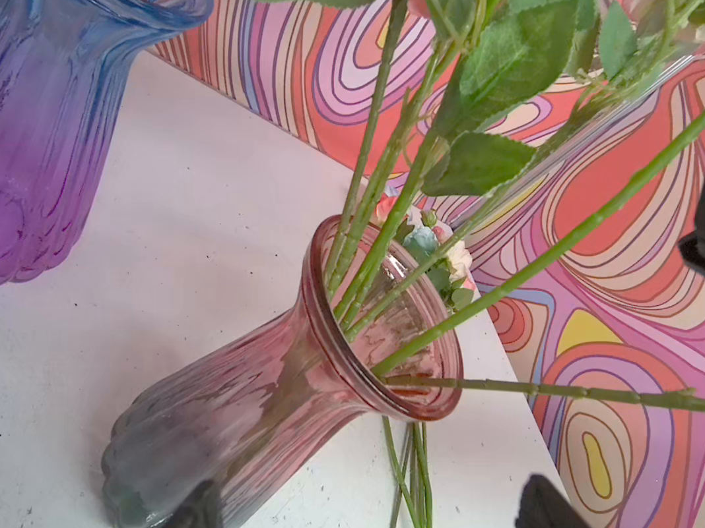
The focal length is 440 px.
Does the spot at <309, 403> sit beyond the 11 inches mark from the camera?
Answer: no
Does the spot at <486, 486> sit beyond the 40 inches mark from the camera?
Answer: no
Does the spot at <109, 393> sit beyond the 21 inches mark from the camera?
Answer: no
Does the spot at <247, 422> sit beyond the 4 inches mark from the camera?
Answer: yes
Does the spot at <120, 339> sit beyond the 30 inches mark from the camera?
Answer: no
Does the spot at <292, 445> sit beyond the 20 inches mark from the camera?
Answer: no
